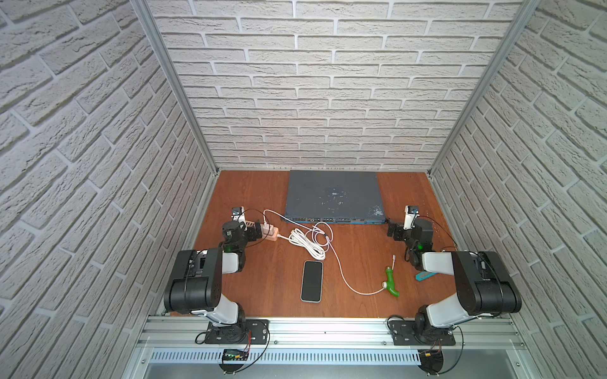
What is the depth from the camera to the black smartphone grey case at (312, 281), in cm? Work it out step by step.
Edge pixels: (311, 302), (313, 260)
Actual size: about 15.0 cm
Size in the image = sqrt((313 - 311)^2 + (302 - 260)^2) = 42 px
Focal length: about 230 px
Depth = focal length * actual size / size in the image = 230 * 15.0 / 42 = 82.1 cm
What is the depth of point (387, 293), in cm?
83.8
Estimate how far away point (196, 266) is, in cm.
52.4
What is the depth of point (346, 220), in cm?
101.8
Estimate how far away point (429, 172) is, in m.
1.259
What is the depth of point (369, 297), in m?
0.832
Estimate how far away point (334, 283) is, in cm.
85.9
